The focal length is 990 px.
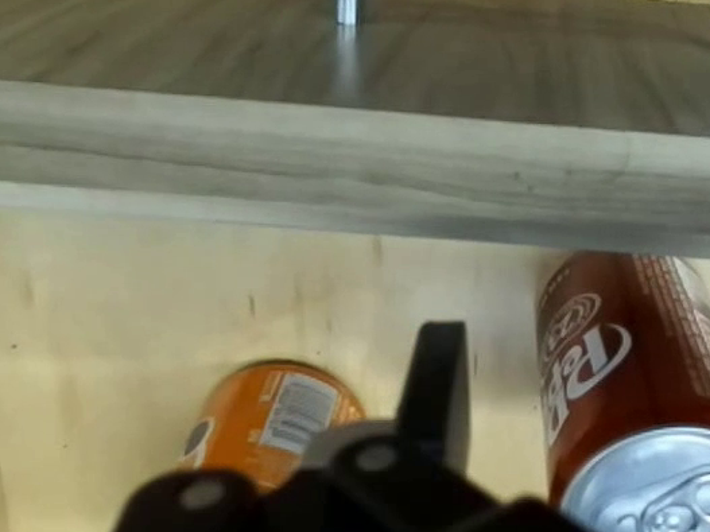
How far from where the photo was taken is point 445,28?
0.826ft

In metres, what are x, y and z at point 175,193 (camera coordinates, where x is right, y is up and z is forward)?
(-0.033, 0.014, 0.197)

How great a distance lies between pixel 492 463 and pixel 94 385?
13.8 cm

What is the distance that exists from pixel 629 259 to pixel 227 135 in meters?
0.144

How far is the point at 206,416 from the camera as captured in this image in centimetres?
32.9

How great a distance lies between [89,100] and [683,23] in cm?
17.6

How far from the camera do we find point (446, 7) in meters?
0.277

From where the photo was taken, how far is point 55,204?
20.7cm

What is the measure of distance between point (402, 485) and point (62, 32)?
14.7 cm

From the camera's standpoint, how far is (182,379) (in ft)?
1.152

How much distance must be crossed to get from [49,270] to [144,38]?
139 millimetres

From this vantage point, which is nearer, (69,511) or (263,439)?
(263,439)

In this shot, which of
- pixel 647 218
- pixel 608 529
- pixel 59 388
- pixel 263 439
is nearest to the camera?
pixel 647 218

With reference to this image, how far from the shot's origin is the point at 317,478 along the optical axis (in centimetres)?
11.9

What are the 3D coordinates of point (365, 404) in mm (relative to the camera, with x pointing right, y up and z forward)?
(4, -48, 345)

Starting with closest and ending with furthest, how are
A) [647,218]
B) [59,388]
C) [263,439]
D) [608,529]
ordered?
[647,218], [608,529], [263,439], [59,388]

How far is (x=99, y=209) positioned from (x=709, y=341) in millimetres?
152

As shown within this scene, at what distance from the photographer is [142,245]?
33.2cm

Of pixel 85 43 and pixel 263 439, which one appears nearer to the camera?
pixel 85 43

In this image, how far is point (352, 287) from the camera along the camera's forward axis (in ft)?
1.072

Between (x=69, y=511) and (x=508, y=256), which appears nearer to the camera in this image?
(x=508, y=256)

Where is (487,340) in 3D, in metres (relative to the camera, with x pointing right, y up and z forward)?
(0.044, -0.025, 0.328)

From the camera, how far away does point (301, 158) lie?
0.624 feet
